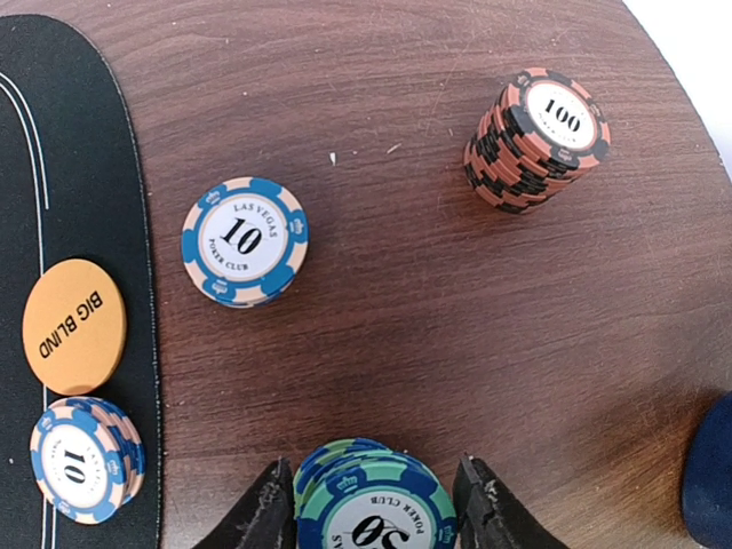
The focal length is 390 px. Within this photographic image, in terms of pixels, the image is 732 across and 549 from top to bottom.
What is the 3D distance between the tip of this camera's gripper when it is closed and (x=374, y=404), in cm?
3.1

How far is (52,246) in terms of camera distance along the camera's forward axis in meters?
0.116

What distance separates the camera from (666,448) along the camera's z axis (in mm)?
126

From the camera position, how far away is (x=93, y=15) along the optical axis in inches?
5.90

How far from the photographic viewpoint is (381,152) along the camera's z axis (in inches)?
5.63

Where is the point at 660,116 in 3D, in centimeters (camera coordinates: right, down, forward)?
(17.3, -9.3, 17.4)

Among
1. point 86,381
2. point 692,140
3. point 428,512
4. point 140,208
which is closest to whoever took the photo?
point 428,512

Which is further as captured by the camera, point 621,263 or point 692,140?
point 692,140

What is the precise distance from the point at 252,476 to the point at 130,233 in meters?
0.094

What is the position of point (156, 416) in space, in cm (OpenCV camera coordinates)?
(-7.0, 4.8, 10.7)

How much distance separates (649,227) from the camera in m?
0.151

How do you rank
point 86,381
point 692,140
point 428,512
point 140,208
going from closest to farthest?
point 428,512, point 86,381, point 140,208, point 692,140

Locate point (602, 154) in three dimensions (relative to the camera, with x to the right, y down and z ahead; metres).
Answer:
(0.075, -0.038, 0.107)

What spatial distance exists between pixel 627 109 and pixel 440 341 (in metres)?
0.170

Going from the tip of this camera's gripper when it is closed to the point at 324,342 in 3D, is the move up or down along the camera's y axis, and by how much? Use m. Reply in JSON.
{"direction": "up", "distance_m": 0.032}

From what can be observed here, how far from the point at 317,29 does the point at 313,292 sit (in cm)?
12.4

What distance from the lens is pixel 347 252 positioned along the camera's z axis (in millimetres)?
132

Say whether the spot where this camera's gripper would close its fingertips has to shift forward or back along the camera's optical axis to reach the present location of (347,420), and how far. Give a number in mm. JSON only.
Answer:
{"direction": "forward", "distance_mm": 26}

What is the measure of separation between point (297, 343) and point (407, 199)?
0.064 m

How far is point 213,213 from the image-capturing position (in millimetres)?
112

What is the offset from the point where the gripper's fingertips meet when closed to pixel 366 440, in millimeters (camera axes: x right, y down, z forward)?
(-3, -1, 23)

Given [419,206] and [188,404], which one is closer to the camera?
[188,404]

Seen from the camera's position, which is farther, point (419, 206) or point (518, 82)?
point (419, 206)

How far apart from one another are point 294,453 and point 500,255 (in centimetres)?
9.9

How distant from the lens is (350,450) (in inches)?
4.15

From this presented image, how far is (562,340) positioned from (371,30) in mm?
160

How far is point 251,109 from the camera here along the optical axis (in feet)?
0.465
